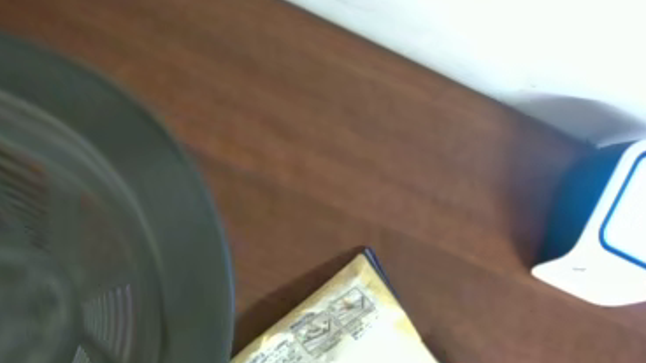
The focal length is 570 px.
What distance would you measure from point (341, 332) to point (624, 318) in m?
0.29

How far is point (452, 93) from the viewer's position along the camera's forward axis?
530mm

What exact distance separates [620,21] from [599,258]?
0.18 m

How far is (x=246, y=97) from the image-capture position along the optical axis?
1.508ft

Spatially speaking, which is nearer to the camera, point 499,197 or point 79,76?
point 79,76

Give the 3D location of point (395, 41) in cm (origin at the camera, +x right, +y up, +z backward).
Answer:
(6.0, 12.0, -50.7)

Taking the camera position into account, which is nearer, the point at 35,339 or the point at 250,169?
the point at 35,339

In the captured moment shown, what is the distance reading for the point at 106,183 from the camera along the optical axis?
0.14 metres

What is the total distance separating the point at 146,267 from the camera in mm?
139

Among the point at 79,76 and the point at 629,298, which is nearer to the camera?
the point at 79,76

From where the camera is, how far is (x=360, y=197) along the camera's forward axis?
47.7cm

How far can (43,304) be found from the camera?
1.141 feet

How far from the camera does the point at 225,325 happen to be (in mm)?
139

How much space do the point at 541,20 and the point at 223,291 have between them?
37.5 cm

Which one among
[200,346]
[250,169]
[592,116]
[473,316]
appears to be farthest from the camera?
[592,116]

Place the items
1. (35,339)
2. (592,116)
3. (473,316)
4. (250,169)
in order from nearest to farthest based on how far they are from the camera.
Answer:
1. (35,339)
2. (250,169)
3. (473,316)
4. (592,116)

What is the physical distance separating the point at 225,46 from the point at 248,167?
0.10 metres

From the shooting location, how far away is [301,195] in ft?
1.51

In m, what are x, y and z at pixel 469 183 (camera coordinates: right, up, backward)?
(0.125, -0.002, -0.517)

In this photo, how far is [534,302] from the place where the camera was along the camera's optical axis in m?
0.52

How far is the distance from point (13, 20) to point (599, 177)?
0.47 meters

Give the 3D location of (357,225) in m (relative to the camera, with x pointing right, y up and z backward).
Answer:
(0.026, -0.036, -0.471)

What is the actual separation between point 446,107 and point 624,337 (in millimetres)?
263
